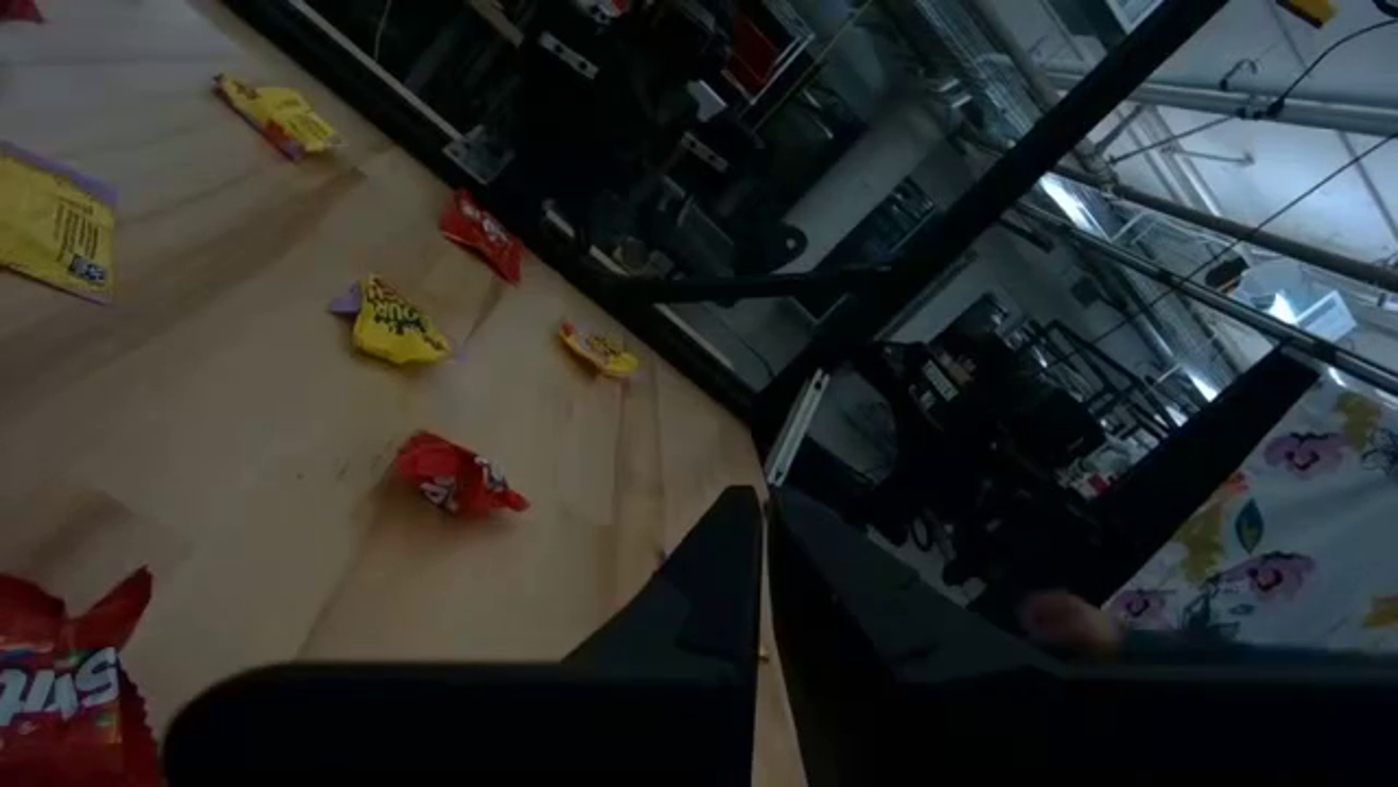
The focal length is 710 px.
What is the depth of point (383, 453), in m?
0.350
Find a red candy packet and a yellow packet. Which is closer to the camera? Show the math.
Red candy packet: at (453, 477), depth: about 34.5 cm
Yellow packet: at (55, 204), depth: about 29.9 cm
Compare the depths: 29.9 < 34.5
Closer to the camera: yellow packet
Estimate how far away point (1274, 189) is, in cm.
428.3
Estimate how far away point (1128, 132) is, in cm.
509.0
